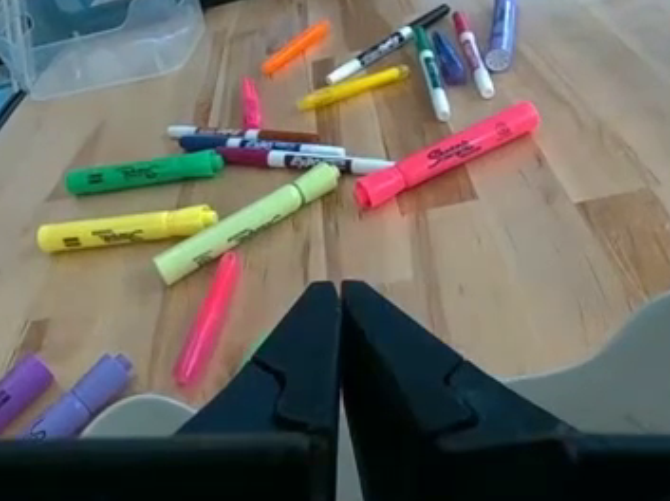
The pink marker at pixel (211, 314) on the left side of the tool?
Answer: yes
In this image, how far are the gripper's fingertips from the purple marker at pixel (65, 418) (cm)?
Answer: 21.5
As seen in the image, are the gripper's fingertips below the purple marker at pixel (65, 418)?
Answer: no
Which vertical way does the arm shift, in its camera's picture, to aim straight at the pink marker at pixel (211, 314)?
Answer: down
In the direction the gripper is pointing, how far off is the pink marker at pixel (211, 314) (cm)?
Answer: 17.8
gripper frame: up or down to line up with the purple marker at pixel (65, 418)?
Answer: down
